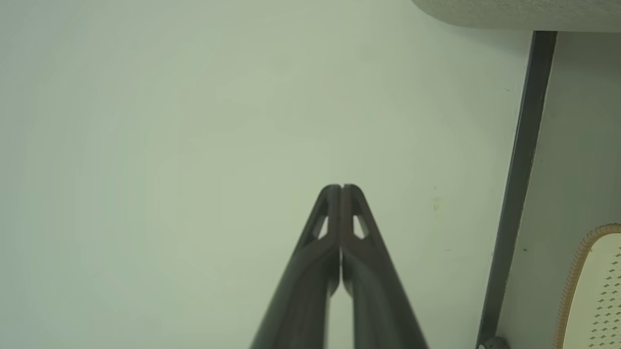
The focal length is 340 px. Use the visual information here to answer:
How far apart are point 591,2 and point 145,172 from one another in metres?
0.650

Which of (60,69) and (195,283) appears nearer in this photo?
(60,69)

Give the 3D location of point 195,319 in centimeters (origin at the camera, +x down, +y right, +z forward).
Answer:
(32.2, -25.4, 78.8)

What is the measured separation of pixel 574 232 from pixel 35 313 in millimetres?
1061

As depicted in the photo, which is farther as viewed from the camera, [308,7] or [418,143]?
[418,143]

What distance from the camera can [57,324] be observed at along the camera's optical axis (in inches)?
29.86

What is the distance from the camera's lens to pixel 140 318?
0.776m

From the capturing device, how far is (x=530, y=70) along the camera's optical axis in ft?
1.881

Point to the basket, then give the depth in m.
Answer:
(612, 297), 0.395 m

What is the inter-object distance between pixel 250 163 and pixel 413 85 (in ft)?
1.056

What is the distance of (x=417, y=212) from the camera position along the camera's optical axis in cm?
69.8

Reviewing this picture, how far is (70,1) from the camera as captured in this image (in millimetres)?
522

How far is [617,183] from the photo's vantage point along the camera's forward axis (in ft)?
1.501

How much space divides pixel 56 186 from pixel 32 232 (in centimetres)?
11.2

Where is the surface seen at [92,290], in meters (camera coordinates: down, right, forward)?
(0.235, -0.436, 0.736)

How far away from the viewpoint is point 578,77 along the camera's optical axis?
1.694 feet

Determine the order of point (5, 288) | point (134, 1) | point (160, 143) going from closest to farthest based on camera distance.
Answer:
1. point (134, 1)
2. point (160, 143)
3. point (5, 288)

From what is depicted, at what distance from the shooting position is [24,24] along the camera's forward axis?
1.745 ft
